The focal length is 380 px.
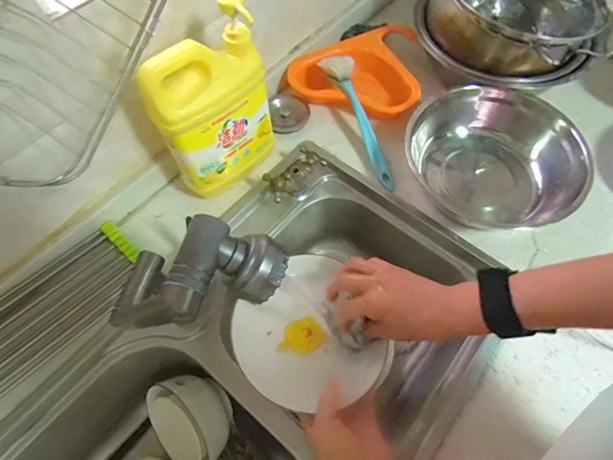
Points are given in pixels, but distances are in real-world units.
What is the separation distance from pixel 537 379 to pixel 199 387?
0.44 metres

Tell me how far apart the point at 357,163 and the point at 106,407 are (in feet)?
1.92

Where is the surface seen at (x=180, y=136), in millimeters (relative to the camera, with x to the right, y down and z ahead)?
(-147, -110, 450)

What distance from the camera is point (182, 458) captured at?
1.794ft

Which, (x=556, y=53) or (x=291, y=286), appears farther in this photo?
(x=556, y=53)

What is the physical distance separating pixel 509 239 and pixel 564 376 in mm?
190

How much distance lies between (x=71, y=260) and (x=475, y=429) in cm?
58.6

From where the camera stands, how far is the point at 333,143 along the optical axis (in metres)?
0.63

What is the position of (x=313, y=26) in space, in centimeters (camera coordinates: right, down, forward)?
(1.3, -36.6, 68.1)

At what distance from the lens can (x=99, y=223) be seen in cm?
54.8

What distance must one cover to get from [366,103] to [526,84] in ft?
0.79

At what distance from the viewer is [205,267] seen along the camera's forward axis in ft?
0.79

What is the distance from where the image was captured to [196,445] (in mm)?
512

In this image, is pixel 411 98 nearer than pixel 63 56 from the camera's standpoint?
No

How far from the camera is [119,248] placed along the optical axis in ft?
1.75

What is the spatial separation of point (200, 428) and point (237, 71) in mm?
452

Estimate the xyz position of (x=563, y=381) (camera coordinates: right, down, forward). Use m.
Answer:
(0.313, 0.183, 0.453)

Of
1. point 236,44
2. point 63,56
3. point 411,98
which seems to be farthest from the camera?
point 411,98

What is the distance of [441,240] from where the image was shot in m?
0.55

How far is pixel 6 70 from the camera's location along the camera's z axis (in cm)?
35.3

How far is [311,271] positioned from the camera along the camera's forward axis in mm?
461

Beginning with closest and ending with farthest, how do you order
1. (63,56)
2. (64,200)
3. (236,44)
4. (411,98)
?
1. (63,56)
2. (236,44)
3. (64,200)
4. (411,98)

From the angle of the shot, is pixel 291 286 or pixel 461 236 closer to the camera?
pixel 291 286
